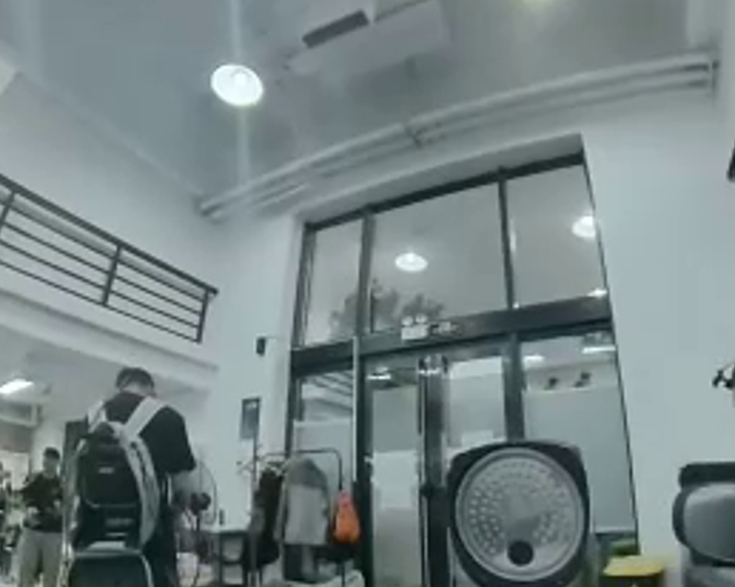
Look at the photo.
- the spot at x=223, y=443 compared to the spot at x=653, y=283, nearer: The spot at x=653, y=283
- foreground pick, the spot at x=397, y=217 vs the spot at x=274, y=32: The spot at x=274, y=32
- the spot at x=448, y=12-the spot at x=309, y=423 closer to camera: The spot at x=448, y=12
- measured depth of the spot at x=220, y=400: 503cm
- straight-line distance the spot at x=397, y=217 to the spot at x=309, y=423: 255cm
